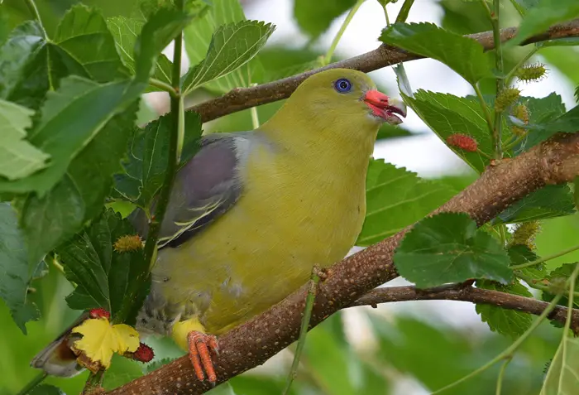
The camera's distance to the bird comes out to 624 millimeters.
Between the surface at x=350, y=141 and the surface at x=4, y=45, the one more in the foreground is the surface at x=4, y=45.
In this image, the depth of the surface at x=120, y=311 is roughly 552 millimeters.
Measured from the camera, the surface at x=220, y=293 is 635 millimeters away.
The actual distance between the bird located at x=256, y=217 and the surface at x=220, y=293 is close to 44 millimeters.
